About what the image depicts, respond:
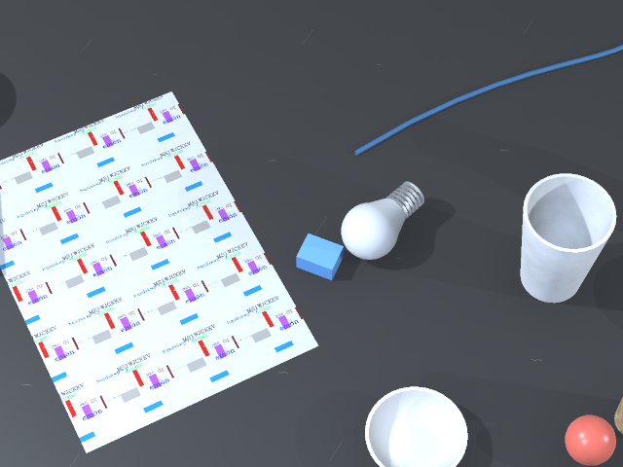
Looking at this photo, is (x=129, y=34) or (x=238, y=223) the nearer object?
(x=238, y=223)

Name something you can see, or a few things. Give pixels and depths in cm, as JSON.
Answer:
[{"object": "ball", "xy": [590, 440], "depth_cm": 111.1}]

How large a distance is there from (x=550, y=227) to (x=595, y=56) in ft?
0.727

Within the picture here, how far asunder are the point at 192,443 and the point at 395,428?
6.47 inches

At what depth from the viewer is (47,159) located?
1.290 m

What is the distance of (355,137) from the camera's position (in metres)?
1.303

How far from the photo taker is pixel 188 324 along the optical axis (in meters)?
1.204

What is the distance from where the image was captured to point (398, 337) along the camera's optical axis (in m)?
1.199

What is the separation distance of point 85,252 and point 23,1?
0.964 ft

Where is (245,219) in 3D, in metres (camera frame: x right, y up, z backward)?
(-0.058, 0.012, -1.258)

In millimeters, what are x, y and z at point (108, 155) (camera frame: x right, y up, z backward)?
(-184, 71, -1292)

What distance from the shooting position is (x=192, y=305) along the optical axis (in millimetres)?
1214

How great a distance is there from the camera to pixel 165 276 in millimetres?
1228

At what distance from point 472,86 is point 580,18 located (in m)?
0.136

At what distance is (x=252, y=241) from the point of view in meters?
1.246

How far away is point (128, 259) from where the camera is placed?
4.057 feet

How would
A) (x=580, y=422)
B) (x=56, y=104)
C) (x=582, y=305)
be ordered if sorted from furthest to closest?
(x=56, y=104) > (x=582, y=305) > (x=580, y=422)

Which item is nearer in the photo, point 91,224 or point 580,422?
point 580,422
